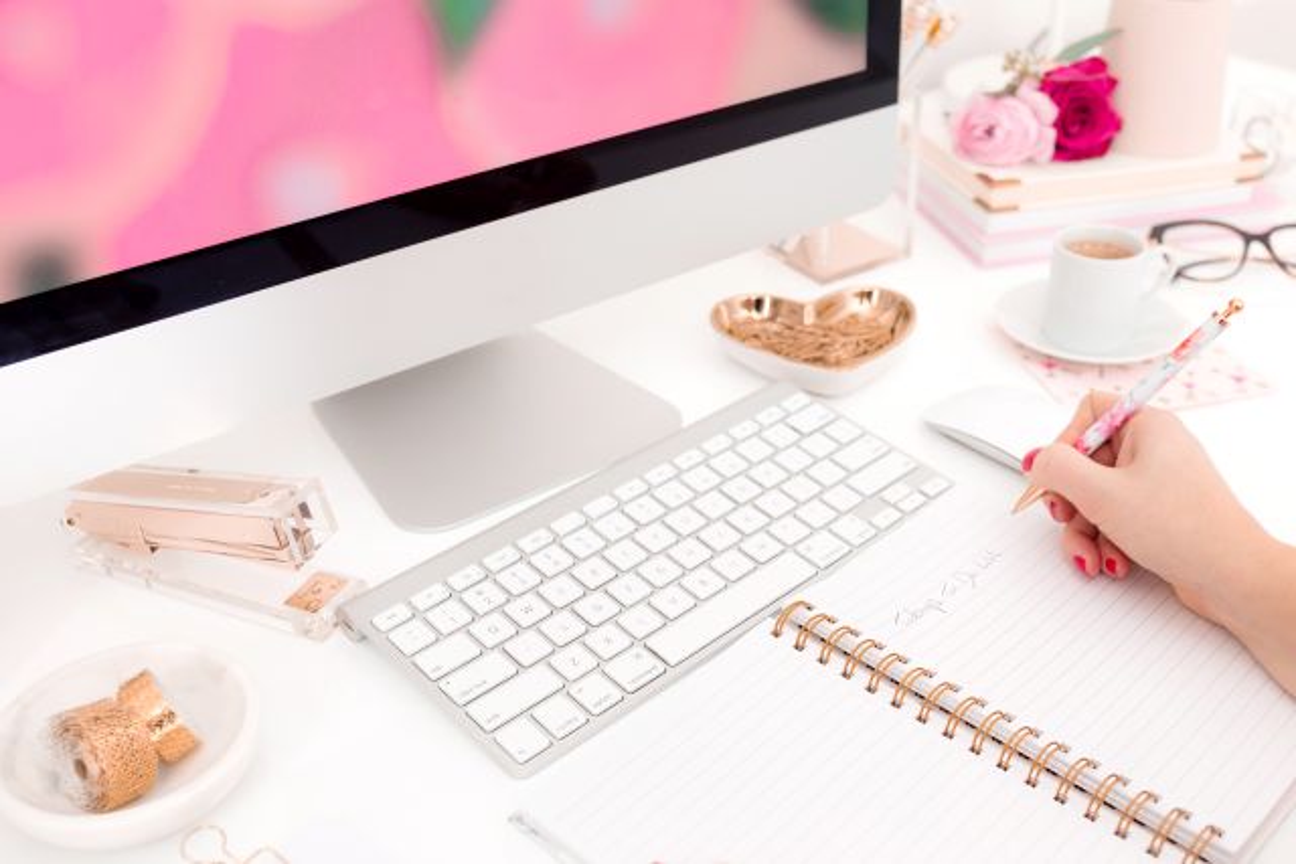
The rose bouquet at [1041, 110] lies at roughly 113.2 centimetres from the camera.
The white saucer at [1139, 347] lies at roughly 101.8 centimetres from the camera.
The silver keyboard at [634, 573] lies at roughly 85.9 centimetres from the camera.
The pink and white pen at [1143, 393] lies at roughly 87.4 centimetres from the camera.
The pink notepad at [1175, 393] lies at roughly 98.9 centimetres from the camera.
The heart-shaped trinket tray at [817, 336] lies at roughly 102.6 centimetres from the camera.
